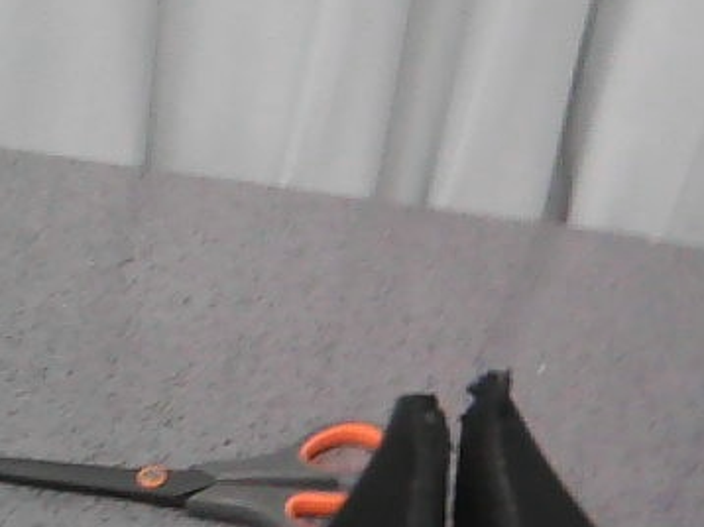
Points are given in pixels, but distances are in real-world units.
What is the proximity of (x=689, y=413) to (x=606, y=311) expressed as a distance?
0.100 m

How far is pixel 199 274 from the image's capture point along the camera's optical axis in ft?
1.830

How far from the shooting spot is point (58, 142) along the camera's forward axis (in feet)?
2.095

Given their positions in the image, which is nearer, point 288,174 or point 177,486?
point 177,486

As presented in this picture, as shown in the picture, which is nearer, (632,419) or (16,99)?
(632,419)

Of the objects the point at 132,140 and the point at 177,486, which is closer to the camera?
the point at 177,486

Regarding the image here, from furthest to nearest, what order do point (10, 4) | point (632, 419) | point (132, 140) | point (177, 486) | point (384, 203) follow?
point (384, 203) → point (132, 140) → point (10, 4) → point (632, 419) → point (177, 486)

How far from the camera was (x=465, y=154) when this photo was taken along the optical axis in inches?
26.80

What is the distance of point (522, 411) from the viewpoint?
0.510 metres

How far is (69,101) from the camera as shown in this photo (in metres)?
0.624

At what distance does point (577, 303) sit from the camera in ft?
2.043

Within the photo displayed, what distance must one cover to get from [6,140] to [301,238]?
19.4 centimetres

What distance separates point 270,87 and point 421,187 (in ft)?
0.447

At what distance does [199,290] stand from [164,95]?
17.7 centimetres

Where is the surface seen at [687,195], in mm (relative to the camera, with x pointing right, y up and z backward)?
(257, 51, -722)

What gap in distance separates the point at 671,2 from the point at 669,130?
9.6 centimetres

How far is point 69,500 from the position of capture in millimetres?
402

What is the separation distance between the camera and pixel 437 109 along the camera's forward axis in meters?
0.678

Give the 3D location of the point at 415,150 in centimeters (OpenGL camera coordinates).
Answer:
(4.6, 8.2, -69.7)

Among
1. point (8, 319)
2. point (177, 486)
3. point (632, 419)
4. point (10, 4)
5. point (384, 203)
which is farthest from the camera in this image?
point (384, 203)

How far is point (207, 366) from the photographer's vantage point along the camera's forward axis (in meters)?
0.490

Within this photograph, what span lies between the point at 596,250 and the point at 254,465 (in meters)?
0.363

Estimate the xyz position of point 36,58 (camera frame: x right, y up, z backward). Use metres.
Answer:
(-0.189, 0.125, -0.606)
